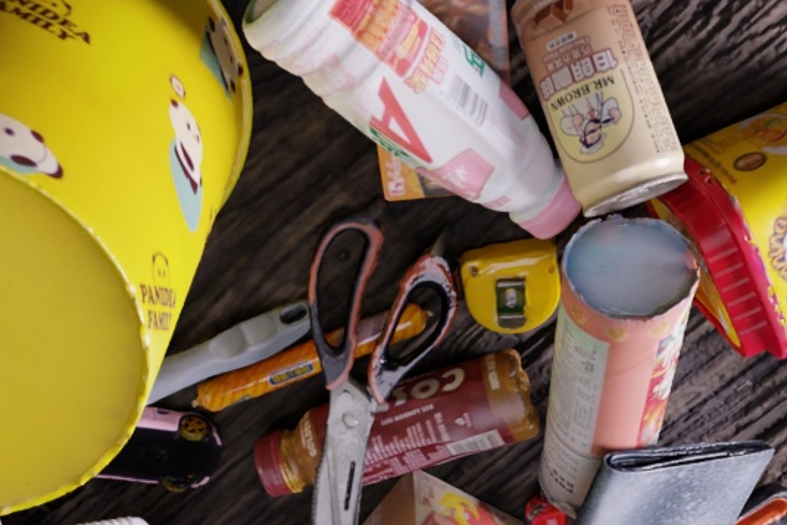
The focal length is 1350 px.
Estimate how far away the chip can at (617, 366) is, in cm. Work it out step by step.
Edge pixels: (607, 216), (573, 517)
True span parallel to the image plane ~ 17.2 cm
Span in the image = sqrt((607 - 573)**2 + (517 - 216)**2) = 303 px
Distance from the camera = focal length * true span / span in the image = 1350 * 17.2 / 303 = 76.6 cm
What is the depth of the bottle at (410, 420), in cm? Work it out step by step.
Edge pixels: (256, 472), (530, 389)
True span parallel to the image plane ~ 17.9 cm
Span in the image = sqrt((530 - 256)**2 + (472 - 389)**2) = 286 px
Distance from the camera = focal length * true span / span in the image = 1350 * 17.9 / 286 = 84.5 cm
